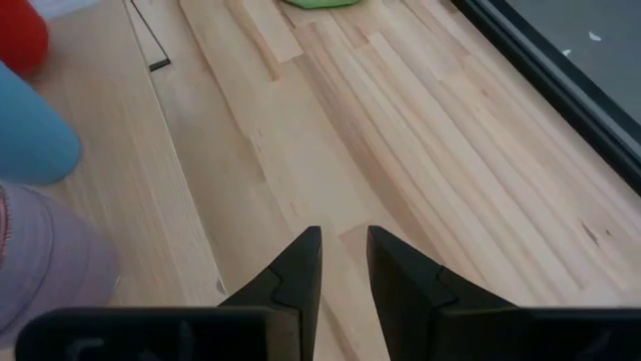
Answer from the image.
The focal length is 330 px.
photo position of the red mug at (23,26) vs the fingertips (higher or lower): Higher.
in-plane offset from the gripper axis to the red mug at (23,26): 10.2 inches left and 3.3 inches up.
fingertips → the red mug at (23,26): 13.3 inches.
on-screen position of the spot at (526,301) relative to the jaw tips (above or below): Below.
